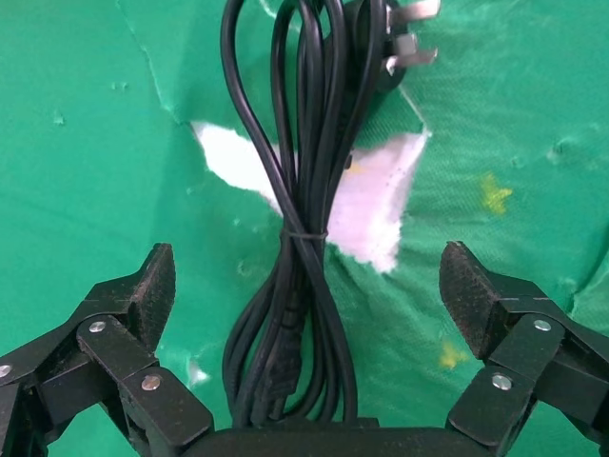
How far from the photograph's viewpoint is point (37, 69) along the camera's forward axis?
0.23m

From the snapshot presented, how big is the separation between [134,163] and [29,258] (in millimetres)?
89

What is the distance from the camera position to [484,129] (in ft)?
0.60

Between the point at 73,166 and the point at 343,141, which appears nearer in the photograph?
the point at 343,141

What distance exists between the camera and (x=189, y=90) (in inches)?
8.19

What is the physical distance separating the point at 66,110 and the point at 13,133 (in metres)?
0.04

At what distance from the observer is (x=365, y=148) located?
7.62 inches

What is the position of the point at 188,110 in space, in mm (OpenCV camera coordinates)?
(-59, -60, 209)

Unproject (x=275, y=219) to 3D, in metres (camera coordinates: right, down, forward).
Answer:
(-0.015, -0.004, 0.204)

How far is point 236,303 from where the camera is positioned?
0.21 meters

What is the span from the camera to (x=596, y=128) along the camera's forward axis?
0.17 meters

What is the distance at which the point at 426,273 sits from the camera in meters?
0.19

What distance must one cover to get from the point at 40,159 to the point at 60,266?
62mm

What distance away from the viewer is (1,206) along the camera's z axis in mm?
235

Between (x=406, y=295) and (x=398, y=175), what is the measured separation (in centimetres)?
5.5
